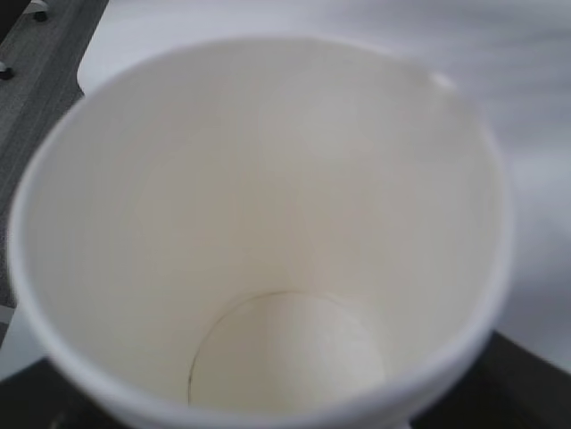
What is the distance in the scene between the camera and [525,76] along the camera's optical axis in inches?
10.60

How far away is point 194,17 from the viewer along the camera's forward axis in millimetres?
376

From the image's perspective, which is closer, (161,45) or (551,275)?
(551,275)

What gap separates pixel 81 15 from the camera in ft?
5.868

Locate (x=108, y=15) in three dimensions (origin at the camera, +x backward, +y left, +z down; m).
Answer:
(-0.386, 0.157, -0.159)

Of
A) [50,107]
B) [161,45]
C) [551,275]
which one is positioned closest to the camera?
[551,275]

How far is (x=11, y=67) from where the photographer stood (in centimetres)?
159.9

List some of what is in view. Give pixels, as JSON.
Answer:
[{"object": "cup", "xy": [268, 224]}]

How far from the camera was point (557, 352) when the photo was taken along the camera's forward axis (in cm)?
16.5

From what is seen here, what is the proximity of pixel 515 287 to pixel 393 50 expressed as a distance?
18.6 cm

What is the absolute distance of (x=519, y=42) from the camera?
0.292 metres

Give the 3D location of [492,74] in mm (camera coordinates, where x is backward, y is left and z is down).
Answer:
(-274, -128, -77)

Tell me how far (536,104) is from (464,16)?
0.105 m

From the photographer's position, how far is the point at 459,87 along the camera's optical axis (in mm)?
271

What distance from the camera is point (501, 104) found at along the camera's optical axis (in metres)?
0.256

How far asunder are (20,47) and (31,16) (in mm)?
250

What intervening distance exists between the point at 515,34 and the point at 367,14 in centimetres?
10.6
